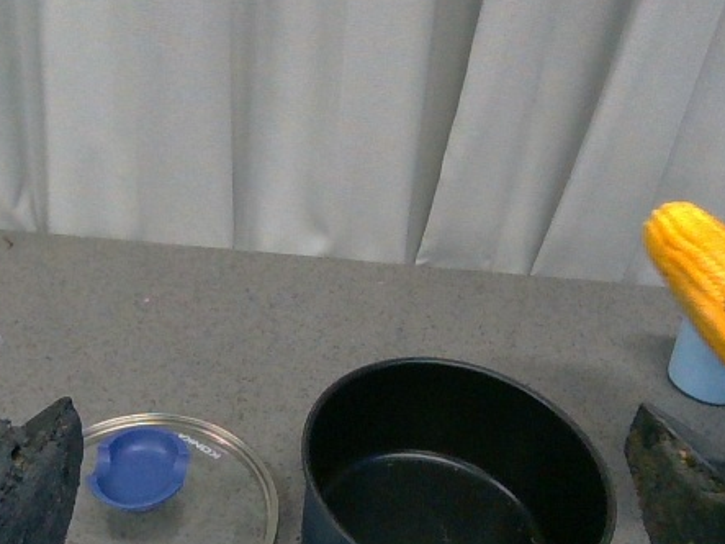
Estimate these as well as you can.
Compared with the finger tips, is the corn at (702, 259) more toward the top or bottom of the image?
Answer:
top
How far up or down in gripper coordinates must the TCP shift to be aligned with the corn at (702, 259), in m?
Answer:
0.081 down
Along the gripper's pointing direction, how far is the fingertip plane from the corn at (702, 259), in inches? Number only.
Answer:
8.7
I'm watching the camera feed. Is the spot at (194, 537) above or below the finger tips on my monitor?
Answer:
below
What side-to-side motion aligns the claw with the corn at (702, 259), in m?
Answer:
0.204 right
